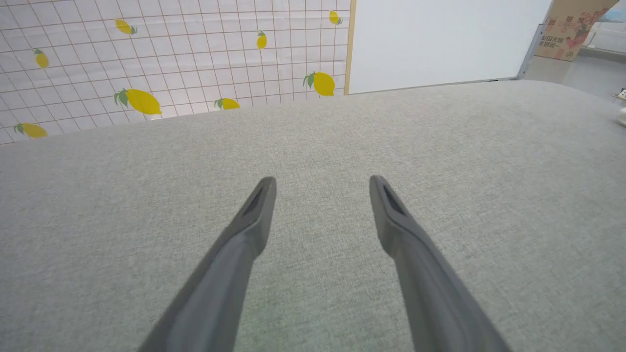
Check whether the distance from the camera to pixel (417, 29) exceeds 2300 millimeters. No.
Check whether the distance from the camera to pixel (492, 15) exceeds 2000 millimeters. No.
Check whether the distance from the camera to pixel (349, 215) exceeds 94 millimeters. Yes.
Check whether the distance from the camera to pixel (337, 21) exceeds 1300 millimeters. No.
